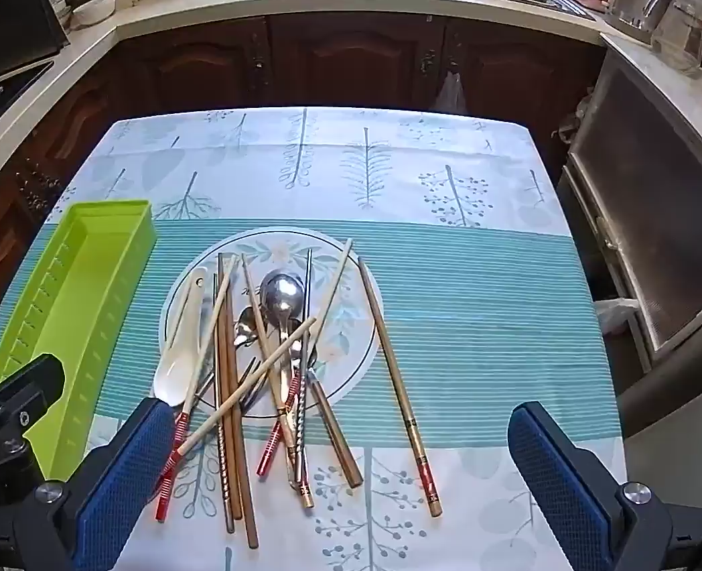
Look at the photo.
Between point (1, 270) and point (97, 212), which is at greater depth? Point (1, 270).
Need depth of point (317, 421) from the camera. [cm] Approx. 30.6 cm.
Work out how far point (550, 120) is from the camera's viewpoint. [cm] Approx. 85.9 cm.
how much further back is point (666, 155) compared to point (487, 368)
[cm] Approx. 20.3 cm.
Checking: how far is point (489, 397) from my camera right now, in cm? Approx. 31.7 cm.
How far apart are point (97, 212) and point (1, 270) in real space, point to point, in cm? Approx. 27.2 cm.
